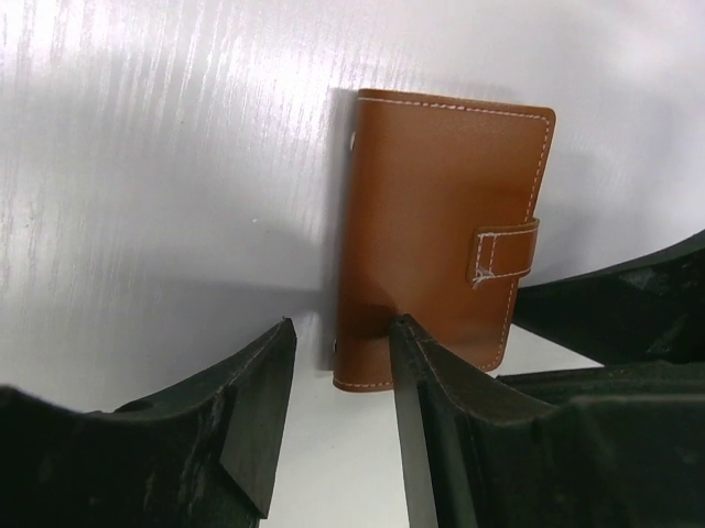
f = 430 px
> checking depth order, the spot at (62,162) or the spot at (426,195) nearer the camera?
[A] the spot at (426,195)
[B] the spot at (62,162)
B
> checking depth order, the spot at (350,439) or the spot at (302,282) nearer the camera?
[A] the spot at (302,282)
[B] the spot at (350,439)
A
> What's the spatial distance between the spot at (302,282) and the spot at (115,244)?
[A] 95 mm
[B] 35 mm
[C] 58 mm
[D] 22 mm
C
